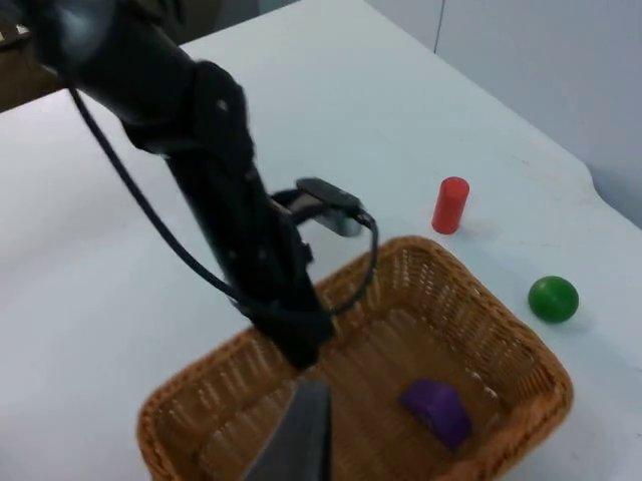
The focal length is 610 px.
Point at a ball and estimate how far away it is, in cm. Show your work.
Location: (554, 300)
Edges: (536, 282), (570, 316)
Span in pixels = sqrt((570 - 536)**2 + (316 - 282)**2) = 48 px
Real span ~ 4.3 cm
Distance = focal length * real span / span in pixels = 610 * 4.3 / 48 = 54.6 cm
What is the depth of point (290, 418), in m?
0.098
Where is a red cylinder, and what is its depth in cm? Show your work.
Location: (453, 190)
Edges: (442, 232), (458, 177)
Span in pixels = sqrt((458 - 442)**2 + (232 - 177)**2) = 57 px
Real span ~ 6.4 cm
Distance = focal length * real span / span in pixels = 610 * 6.4 / 57 = 68.5 cm
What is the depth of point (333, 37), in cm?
90.5
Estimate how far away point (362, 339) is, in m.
0.574
